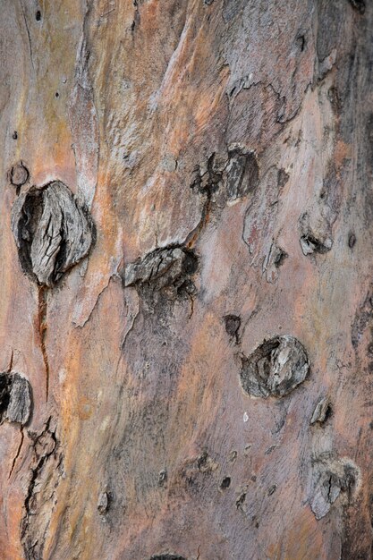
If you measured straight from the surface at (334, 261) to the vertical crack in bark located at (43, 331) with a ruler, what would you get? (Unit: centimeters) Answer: About 25.2 cm.
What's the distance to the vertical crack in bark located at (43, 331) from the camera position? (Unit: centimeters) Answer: About 68.8 cm.
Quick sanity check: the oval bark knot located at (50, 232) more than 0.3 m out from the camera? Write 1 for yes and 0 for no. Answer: 1
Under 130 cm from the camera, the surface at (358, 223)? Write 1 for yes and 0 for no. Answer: 1
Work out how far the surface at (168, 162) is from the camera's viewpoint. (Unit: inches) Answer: About 26.7 in.
